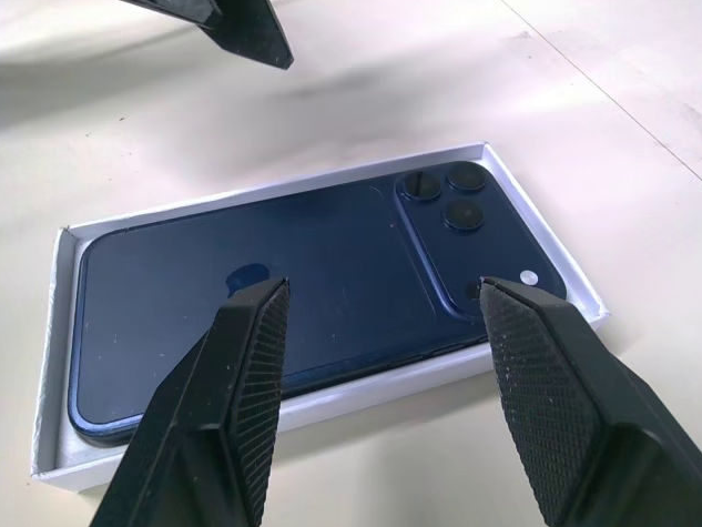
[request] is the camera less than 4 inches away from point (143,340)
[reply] Nope.
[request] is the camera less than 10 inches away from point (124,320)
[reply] Yep.
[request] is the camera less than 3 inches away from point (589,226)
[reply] Nope.
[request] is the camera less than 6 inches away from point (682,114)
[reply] Nope.
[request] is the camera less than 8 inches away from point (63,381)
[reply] Yep.
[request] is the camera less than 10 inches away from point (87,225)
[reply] Yep.
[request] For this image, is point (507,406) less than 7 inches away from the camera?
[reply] Yep.
